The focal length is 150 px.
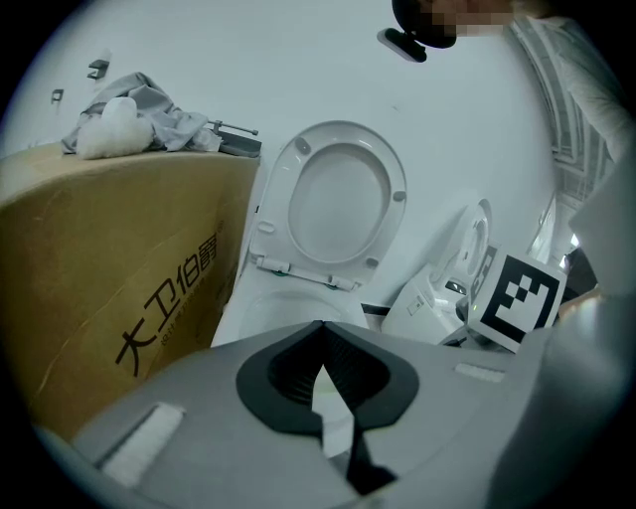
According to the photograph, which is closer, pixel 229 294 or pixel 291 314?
pixel 291 314

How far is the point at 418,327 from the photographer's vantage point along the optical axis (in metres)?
0.631

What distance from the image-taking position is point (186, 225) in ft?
0.681

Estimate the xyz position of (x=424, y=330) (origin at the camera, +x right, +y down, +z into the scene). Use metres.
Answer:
(0.510, 0.383, 0.596)

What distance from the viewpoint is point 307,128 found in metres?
0.264

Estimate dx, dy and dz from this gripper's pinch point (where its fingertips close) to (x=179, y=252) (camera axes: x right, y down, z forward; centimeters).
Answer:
(-25.3, -5.3, 9.6)

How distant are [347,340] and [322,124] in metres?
0.372

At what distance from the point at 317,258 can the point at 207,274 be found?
11.76 inches

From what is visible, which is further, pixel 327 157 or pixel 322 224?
pixel 322 224

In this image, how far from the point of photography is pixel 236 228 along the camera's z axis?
480 mm

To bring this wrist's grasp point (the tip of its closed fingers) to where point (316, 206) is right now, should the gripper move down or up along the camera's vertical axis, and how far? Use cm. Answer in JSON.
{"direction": "up", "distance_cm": 16.3}

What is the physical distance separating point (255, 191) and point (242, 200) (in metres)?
0.085

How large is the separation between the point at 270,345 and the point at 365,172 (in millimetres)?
377

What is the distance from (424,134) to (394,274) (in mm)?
715

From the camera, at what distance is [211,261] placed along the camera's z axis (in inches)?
13.78

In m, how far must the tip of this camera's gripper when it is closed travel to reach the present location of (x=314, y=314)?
0.377

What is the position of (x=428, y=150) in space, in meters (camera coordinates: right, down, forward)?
(0.457, -0.426, 0.477)

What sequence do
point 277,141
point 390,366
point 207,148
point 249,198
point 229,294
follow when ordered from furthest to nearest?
point 229,294 → point 249,198 → point 277,141 → point 207,148 → point 390,366

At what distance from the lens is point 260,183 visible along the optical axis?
505 mm

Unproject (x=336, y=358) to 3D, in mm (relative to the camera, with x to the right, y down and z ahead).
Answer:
(10, 67, 82)

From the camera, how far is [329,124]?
0.266 meters

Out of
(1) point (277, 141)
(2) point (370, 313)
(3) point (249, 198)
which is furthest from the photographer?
(2) point (370, 313)

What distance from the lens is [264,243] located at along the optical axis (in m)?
0.355

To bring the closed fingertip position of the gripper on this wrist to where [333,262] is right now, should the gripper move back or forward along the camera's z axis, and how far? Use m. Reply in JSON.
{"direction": "forward", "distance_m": 0.285}

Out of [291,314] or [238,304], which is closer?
[238,304]

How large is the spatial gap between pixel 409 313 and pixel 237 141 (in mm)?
1081

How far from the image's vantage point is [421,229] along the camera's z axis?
67.5 cm
